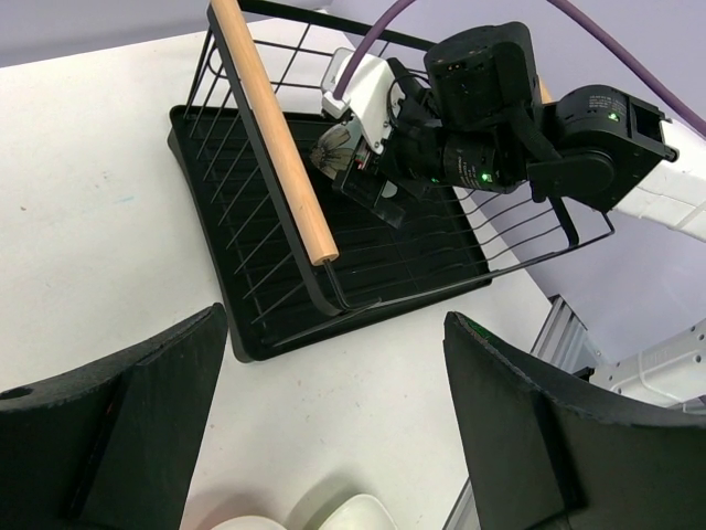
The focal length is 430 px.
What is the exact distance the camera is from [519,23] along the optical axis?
0.283 meters

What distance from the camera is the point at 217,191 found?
0.437 meters

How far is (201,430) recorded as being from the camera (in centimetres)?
12.8

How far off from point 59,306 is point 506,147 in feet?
1.338

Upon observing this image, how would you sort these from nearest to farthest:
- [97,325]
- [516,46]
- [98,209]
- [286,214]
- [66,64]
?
[516,46] → [286,214] → [97,325] → [98,209] → [66,64]

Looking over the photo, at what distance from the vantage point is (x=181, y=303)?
0.445m

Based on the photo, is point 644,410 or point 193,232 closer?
point 644,410

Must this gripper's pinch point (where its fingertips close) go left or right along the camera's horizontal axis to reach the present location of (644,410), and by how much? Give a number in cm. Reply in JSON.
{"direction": "right", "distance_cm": 5.3}

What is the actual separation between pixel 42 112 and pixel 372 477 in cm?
52.9

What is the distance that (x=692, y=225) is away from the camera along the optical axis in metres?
0.316

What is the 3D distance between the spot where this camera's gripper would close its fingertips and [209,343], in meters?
0.042

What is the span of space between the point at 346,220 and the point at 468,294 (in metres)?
0.257

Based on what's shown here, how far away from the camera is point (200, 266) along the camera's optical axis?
1.543 feet

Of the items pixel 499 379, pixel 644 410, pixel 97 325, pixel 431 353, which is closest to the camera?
pixel 644 410

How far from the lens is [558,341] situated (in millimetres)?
776

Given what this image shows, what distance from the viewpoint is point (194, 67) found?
569mm

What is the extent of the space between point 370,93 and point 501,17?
1.434 feet

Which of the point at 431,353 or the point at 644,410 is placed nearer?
the point at 644,410

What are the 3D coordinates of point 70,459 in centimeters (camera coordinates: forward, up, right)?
(6.8, -3.1, -4.5)

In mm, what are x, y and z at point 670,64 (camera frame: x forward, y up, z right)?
(563, 268, 420)

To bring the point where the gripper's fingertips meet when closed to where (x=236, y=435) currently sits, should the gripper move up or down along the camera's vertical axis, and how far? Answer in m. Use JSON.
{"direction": "down", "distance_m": 0.148}

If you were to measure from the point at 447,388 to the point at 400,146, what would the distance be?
0.357 metres

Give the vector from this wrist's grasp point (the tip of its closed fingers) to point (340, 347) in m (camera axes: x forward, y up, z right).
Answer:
(0.378, -0.079, -0.008)

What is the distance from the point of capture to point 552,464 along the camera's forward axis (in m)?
0.069

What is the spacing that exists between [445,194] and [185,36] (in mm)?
435

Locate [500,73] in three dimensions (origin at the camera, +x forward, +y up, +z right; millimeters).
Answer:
(288, 131, 100)

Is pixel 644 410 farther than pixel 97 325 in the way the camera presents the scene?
No
